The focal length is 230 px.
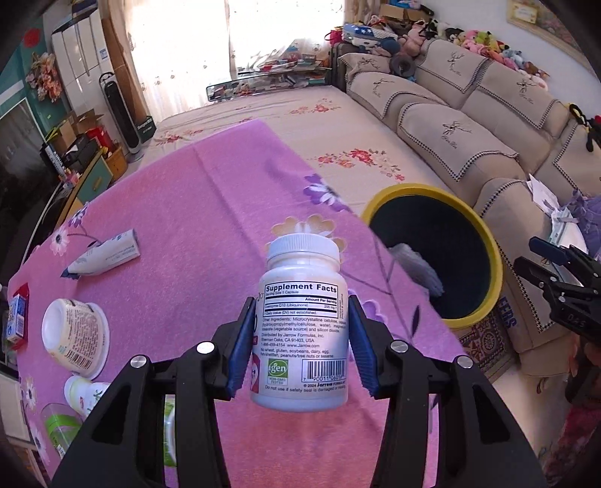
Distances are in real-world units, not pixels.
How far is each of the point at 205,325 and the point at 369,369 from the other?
0.496 feet

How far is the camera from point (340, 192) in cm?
99.1

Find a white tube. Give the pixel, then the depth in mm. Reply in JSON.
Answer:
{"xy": [105, 255], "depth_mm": 195}

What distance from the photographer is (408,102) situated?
1107 mm

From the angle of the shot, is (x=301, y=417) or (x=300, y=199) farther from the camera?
(x=300, y=199)

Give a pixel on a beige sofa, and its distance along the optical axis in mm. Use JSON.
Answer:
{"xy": [470, 131], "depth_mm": 835}

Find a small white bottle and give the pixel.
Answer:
(85, 394)

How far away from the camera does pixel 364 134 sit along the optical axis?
4.291 ft

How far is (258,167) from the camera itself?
11.07 inches

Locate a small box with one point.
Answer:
[17,319]

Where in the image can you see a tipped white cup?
(75,338)

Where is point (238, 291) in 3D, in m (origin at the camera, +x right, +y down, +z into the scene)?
(-0.052, 0.038, 0.195)

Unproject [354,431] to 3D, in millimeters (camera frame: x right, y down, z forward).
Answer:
(41, 136, 127)

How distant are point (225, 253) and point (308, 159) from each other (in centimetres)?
104.8

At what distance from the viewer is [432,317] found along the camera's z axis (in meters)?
0.174

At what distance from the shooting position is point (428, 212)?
13.72 inches

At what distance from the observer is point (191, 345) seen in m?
0.167

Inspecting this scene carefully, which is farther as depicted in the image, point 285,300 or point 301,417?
point 301,417

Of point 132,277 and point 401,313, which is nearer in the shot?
point 401,313

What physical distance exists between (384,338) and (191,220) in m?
0.231

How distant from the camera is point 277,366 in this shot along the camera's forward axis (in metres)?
0.081

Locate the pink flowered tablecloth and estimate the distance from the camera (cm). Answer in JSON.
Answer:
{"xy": [195, 195], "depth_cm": 25.9}

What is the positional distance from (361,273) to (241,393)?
14.4 centimetres
